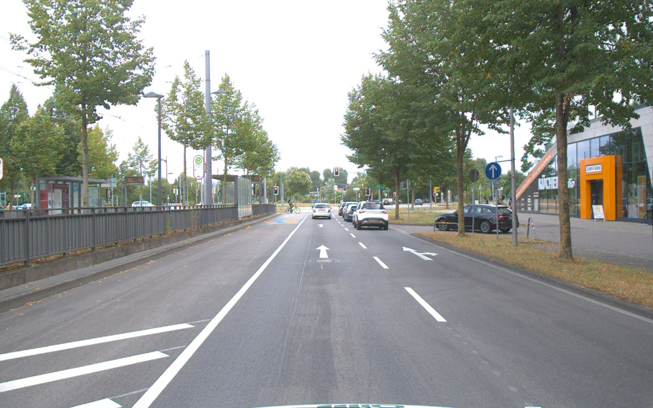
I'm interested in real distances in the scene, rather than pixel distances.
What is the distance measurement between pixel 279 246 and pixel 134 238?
5.56 meters

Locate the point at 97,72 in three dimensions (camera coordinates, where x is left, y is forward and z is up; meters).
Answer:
(5.24, 12.29, 2.74)

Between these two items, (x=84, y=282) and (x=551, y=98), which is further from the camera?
(x=551, y=98)

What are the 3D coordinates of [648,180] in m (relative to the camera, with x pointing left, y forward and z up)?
(-18.49, 32.05, 1.14)

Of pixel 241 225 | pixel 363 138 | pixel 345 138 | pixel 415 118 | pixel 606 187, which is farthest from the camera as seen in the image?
pixel 345 138

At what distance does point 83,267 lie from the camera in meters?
11.5

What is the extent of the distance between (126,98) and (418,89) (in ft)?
39.3

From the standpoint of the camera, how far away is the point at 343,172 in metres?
71.3

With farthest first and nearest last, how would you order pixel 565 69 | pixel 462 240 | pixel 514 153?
pixel 462 240 > pixel 514 153 > pixel 565 69

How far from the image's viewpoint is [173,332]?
652cm

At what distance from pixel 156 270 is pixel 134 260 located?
3.85 feet

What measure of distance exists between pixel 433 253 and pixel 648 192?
21.0m

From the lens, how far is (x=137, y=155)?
52283 mm

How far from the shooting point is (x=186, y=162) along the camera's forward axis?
76.5ft

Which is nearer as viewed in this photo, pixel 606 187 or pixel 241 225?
pixel 241 225

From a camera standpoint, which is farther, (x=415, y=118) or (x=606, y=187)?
(x=606, y=187)

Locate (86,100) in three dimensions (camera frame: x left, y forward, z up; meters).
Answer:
(6.00, 13.41, 2.34)

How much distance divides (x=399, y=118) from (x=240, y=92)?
46.4ft

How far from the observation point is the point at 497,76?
17102 millimetres

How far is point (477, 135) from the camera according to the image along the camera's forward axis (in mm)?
24467

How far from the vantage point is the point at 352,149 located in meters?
45.5

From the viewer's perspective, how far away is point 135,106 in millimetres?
14824

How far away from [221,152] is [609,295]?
2650cm
